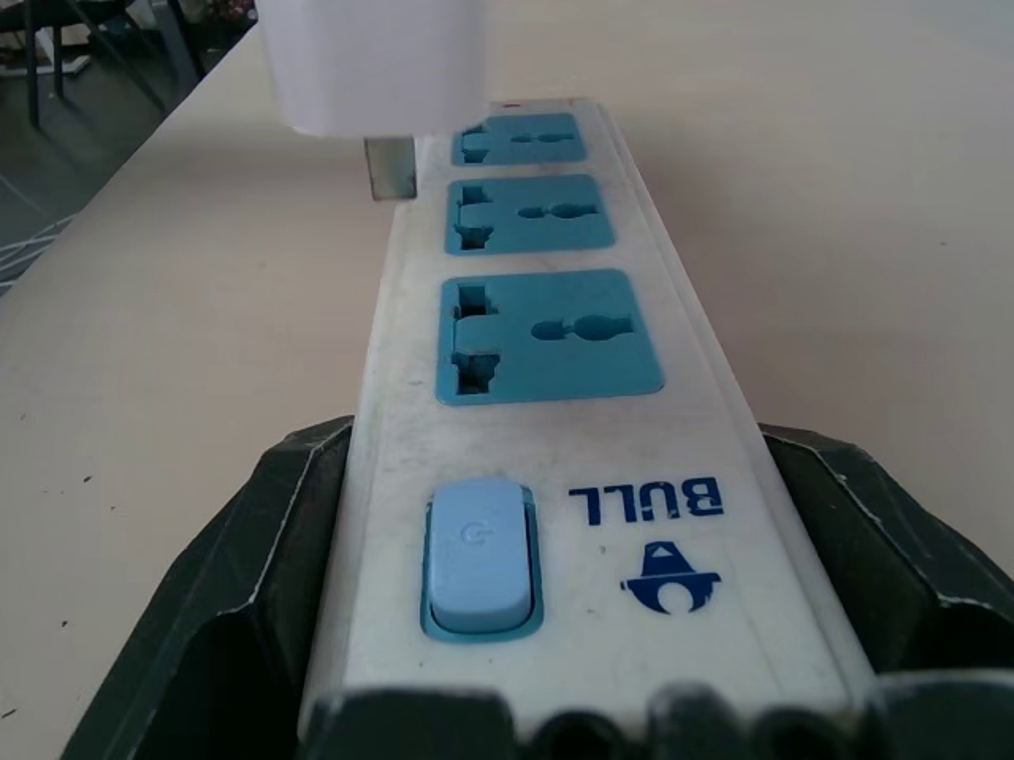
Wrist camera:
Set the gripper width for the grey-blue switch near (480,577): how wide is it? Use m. 0.011 m
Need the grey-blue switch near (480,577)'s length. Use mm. 17 mm
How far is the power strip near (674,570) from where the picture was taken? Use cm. 6.6 cm
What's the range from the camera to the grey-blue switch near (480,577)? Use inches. 2.6 in
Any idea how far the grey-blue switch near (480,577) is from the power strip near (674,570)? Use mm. 21 mm
